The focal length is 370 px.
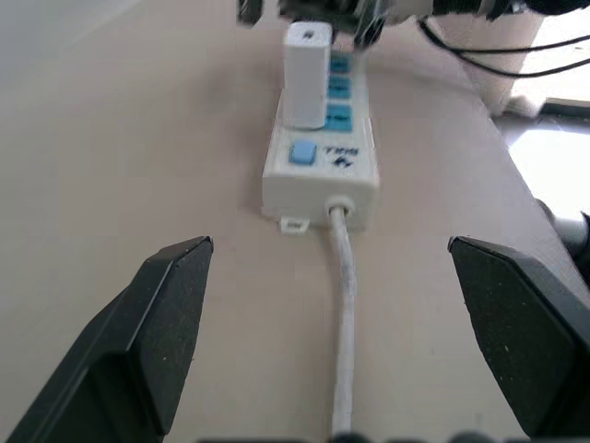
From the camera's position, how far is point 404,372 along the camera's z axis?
0.475 feet

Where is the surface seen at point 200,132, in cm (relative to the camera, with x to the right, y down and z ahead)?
(-6.6, -6.3, 25.3)

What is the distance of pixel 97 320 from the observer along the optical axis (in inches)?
2.55

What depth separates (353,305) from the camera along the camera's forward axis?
16.2 centimetres

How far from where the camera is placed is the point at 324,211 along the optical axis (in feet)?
0.618

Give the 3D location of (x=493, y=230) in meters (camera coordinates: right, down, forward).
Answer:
(0.114, 0.004, 0.208)

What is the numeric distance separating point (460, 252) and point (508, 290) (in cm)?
2.2

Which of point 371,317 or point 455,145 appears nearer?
point 371,317

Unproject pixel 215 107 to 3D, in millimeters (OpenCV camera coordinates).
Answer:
(-61, -89, 278)

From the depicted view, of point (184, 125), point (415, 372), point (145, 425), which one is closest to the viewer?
point (145, 425)

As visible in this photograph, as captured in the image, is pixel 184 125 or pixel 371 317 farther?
pixel 184 125

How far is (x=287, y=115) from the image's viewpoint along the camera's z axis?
0.641 feet

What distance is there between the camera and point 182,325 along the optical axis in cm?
7.8

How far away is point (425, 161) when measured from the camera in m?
0.249

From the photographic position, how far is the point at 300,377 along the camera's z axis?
139mm

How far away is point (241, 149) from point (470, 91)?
0.233 m

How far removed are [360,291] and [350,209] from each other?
0.041m

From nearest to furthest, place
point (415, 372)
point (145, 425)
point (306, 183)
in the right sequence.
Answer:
point (145, 425), point (415, 372), point (306, 183)

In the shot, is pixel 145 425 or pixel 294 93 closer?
pixel 145 425

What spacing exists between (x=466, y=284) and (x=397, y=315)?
7.4cm

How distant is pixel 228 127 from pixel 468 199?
16.8cm

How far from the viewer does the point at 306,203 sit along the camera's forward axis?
0.186 m
